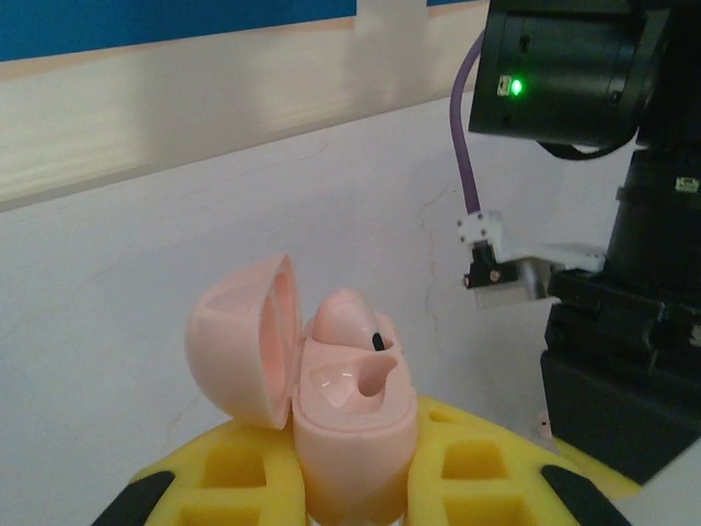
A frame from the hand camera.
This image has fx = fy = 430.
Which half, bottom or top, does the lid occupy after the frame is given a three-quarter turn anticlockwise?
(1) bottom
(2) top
(2) top
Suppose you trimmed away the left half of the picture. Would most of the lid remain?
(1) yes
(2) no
(2) no
